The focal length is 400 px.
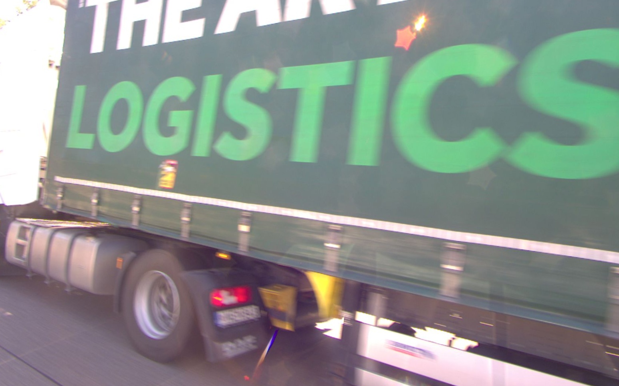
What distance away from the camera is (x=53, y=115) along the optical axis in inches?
192

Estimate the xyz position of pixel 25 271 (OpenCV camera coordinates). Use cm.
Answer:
(-349, 94, 494)

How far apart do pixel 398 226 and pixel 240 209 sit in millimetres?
1304

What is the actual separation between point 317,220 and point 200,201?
3.86 ft

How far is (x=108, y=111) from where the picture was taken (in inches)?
165

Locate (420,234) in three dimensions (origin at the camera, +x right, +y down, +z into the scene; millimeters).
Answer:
(628, 227, 2213)

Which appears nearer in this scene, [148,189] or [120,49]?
[148,189]

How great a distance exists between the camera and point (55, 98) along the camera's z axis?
485 centimetres

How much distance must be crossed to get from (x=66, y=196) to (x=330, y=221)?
3488mm

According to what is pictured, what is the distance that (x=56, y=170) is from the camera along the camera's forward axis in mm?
4702

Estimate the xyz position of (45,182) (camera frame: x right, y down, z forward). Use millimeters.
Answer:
(-3114, -109, 4788)

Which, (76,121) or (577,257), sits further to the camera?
(76,121)

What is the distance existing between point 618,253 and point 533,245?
1.12ft

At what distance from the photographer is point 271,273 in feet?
10.4

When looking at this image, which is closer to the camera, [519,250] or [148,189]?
[519,250]

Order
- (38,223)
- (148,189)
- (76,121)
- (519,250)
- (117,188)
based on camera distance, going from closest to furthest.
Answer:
1. (519,250)
2. (148,189)
3. (117,188)
4. (76,121)
5. (38,223)

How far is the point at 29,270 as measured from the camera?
4.84m

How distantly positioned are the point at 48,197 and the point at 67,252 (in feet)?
2.24

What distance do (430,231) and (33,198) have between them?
16.2 feet

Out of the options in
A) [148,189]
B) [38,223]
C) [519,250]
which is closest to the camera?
[519,250]

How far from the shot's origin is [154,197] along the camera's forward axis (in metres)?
3.63

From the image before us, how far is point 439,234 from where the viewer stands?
2.17m

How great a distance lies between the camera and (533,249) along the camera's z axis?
1925 millimetres
